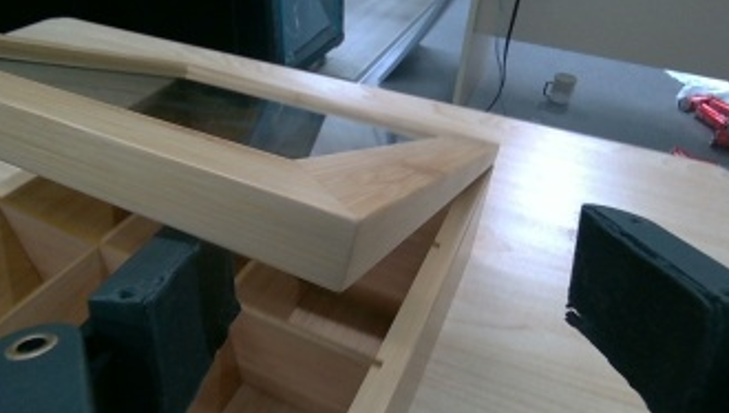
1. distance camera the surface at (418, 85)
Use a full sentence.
The camera is separated from the surface at (418, 85) by 2.06 m.
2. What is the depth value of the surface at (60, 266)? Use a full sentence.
From the viewpoint of this photo, the surface at (60, 266) is 0.24 m away.
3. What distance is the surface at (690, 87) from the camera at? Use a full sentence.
The photo places the surface at (690, 87) at a depth of 2.02 m.
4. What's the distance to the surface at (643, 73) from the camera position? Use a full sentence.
From where the picture was taken, the surface at (643, 73) is about 2.18 m away.
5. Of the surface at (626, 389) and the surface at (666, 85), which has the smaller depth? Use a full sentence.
When the surface at (626, 389) and the surface at (666, 85) are compared by distance to the camera, the closer is the surface at (626, 389).
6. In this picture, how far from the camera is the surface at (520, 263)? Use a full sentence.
The camera's distance to the surface at (520, 263) comes out to 0.32 m.
